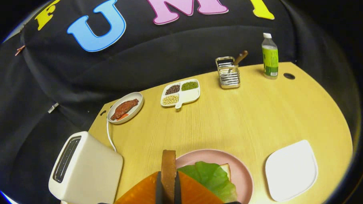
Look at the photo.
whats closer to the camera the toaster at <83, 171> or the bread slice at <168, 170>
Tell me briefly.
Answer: The bread slice, I think.
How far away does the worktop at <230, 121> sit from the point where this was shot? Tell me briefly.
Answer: 34.4 cm, roughly.
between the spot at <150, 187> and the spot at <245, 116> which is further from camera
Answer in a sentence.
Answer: The spot at <245, 116> is the farther one.
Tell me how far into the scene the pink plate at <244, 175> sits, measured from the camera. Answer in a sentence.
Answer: The depth is 19.6 cm.
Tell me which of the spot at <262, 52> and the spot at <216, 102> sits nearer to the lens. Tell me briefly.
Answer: The spot at <216, 102>, by the look of it.
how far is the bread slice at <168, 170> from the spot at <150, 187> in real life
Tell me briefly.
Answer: roughly 3.4 cm
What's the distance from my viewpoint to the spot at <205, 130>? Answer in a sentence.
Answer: The camera is 34.6 cm from the spot at <205, 130>.
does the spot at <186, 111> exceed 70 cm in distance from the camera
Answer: Nope
